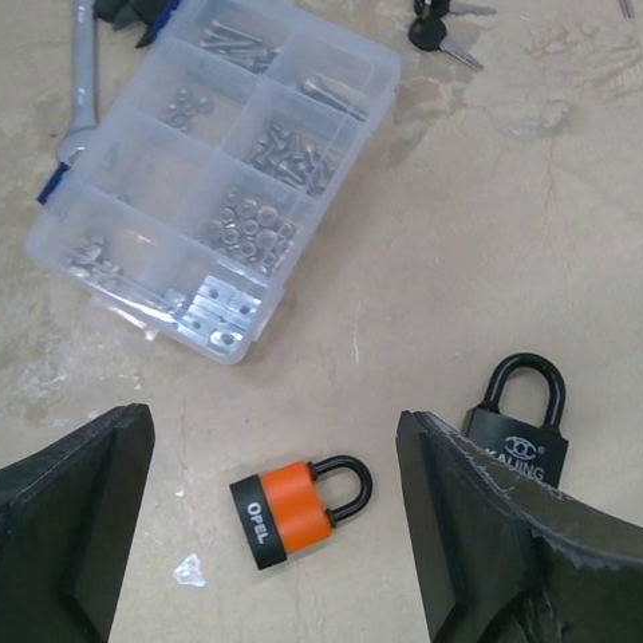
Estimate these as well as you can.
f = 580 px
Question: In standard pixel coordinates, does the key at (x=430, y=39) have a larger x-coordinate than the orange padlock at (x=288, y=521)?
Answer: Yes.

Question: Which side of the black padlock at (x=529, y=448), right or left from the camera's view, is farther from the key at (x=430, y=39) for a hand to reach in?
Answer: Right.

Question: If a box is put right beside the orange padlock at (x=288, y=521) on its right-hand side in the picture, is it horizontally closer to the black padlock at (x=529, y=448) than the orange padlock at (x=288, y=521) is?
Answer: Yes.

